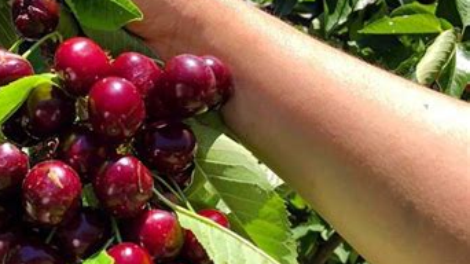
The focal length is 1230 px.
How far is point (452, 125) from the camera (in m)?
0.55
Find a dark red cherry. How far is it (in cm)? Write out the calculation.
Position in the image: (51, 193)
Opposite edges: (46, 224), (57, 161)
Size in pixels = √((57 - 46)² + (224 - 161)²) = 64 px
Real size ≈ 2.5 cm
Depth = focal length · real size / size in pixels = 1230 · 2.5 / 64 = 48.0 cm
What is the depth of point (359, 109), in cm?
55.6
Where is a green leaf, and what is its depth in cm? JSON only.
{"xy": [242, 193], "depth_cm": 51.8}
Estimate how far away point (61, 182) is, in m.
0.47
